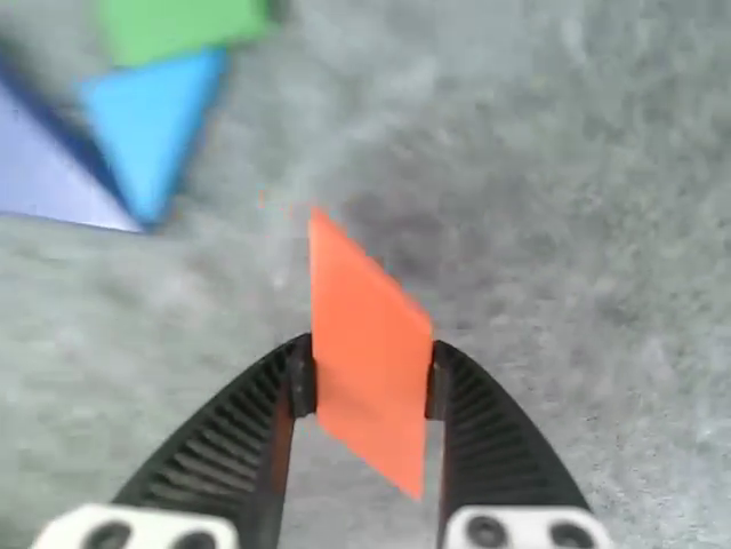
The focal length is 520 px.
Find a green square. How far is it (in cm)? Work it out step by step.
Pixel: (173, 23)
Edge pixels: (104, 33), (262, 33)
Size in the image = 262 − 104 = 158 px
Physical size ≈ 3.6 cm
Distance = focal length × physical size ÷ size in the image = 520 × 3.6 ÷ 158 = 11.8 cm
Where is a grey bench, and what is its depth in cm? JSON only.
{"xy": [571, 172], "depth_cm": 13.8}
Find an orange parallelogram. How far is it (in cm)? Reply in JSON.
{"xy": [356, 287], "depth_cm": 11.6}
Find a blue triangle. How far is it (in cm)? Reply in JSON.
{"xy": [154, 120], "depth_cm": 12.6}
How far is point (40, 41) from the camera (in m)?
0.126
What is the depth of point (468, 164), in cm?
13.7
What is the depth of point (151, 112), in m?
0.125
